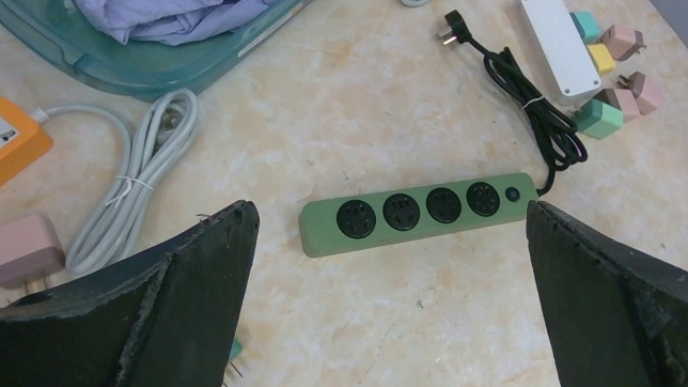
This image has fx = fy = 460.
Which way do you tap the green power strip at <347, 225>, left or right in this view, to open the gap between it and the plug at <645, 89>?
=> left
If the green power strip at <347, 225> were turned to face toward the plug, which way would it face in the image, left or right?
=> right
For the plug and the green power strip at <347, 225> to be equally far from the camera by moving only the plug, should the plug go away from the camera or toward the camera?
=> toward the camera
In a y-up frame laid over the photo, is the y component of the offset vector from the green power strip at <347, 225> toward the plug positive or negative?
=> positive
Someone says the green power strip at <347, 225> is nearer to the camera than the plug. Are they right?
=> yes
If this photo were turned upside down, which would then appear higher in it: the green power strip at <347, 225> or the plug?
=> the green power strip
